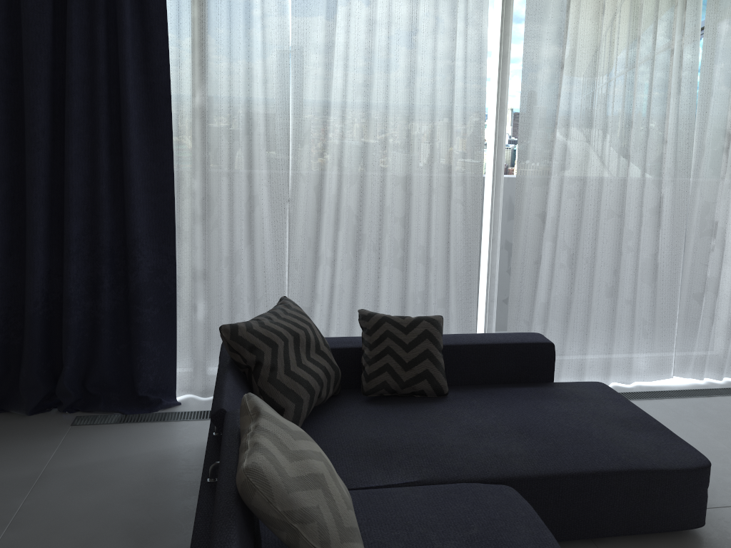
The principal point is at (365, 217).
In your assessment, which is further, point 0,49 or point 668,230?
point 668,230

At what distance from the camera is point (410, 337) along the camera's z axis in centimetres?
289

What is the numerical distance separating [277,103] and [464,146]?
107 cm

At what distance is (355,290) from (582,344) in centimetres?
143

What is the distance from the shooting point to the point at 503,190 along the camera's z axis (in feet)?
12.6

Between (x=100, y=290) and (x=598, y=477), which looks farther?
(x=100, y=290)

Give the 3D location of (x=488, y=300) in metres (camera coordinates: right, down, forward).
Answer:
(0.75, 0.50, 3.82)

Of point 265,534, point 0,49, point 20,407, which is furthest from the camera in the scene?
point 20,407

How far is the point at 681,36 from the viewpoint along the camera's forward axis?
12.0ft

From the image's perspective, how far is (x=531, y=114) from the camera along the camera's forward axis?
3.57 m

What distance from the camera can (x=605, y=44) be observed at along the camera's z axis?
362 centimetres

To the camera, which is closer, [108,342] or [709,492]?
[709,492]

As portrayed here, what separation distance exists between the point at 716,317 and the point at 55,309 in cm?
392

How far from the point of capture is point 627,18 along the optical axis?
3.60m

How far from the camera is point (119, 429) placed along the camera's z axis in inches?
123

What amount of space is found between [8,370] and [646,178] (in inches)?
147

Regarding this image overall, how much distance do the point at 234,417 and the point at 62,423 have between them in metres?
1.73

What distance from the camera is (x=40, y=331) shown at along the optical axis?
10.6 feet

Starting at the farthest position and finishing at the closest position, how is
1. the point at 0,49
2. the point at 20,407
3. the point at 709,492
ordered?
the point at 20,407 → the point at 0,49 → the point at 709,492

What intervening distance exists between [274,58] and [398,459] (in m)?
2.12

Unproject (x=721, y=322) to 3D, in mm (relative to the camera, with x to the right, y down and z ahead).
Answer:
(2248, 664, 3983)

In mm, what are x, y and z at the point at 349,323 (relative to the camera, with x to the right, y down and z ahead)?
(-91, 602, 3588)

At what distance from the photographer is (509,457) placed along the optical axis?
2336mm
